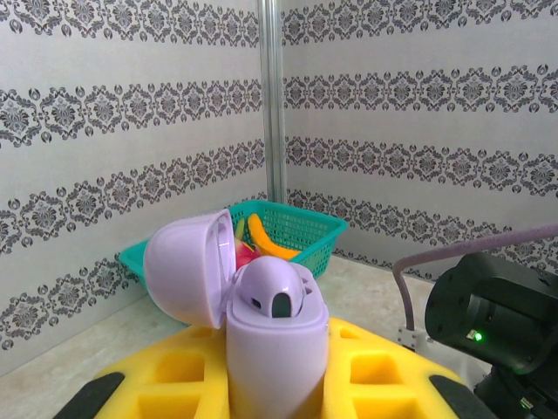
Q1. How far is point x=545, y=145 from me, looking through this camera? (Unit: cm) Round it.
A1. 54

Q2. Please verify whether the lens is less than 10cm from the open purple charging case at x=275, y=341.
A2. yes

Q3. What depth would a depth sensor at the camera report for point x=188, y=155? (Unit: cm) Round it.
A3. 67

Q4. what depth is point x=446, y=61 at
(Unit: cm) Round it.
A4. 58

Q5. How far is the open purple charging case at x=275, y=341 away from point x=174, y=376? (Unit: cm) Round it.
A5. 3

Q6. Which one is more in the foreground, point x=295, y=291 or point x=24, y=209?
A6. point x=295, y=291

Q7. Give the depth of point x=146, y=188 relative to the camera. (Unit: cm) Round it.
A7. 61

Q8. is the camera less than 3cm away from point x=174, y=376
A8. no

